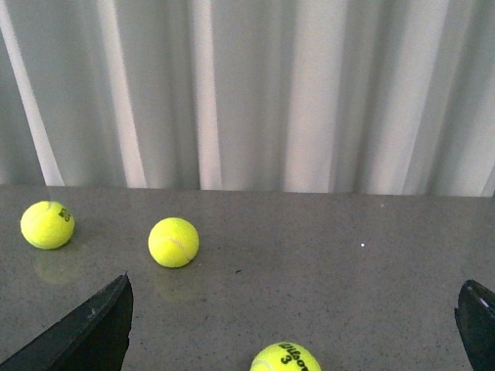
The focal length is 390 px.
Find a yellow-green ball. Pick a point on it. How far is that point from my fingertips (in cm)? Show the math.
Where the fingertips would meet: at (287, 289), depth ≈ 10.0 cm
Yellow-green ball: at (46, 223), depth ≈ 53.7 cm
Ahead = object depth − fingertip depth = 53.7 − 10.0 = 43.7 cm
Right of the fingertips ≈ -29.9 cm
Down from the fingertips ≈ 0.8 cm
Distance = √(ahead² + right² + down²) = √(43.7² + (-29.9)² + 0.8²) = 53.0 cm
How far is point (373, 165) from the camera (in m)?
0.724
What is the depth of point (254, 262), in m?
0.545
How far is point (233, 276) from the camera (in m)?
0.519
